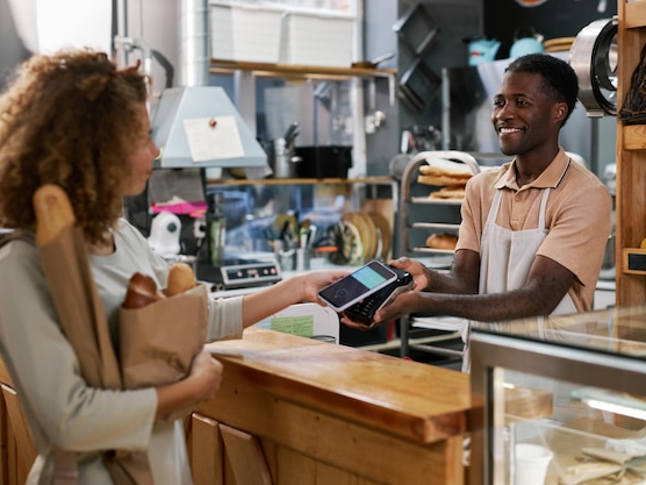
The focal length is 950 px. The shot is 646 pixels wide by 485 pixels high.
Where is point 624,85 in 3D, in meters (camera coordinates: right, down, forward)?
(0.94, -0.49, 2.96)

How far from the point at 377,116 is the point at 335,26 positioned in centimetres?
79

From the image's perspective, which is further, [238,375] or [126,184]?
[238,375]

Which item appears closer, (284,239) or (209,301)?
(209,301)

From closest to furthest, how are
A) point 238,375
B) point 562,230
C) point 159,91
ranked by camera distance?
point 238,375
point 562,230
point 159,91

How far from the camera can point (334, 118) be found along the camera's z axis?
6574 millimetres

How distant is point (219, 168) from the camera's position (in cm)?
555

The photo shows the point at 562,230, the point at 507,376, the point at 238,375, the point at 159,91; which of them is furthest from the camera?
the point at 159,91

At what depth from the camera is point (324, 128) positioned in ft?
21.5

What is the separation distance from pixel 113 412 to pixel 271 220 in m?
4.78

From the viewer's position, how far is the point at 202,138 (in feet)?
16.8

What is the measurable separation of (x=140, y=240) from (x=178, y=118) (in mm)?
3336

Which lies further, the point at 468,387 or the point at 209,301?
the point at 209,301

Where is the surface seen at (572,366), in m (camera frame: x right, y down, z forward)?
(0.37, 0.18, 1.41)

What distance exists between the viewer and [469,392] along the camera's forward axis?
64.0 inches

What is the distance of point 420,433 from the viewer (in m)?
1.53

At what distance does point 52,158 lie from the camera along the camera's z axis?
1470 mm

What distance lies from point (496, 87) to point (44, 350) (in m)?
5.18

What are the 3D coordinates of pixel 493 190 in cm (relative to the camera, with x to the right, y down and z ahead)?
(50, -15, 277)

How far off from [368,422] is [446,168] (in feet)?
11.6

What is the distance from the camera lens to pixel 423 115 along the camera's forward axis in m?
6.72

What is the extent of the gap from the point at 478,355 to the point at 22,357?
72 centimetres

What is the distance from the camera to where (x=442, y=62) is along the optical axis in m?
6.77
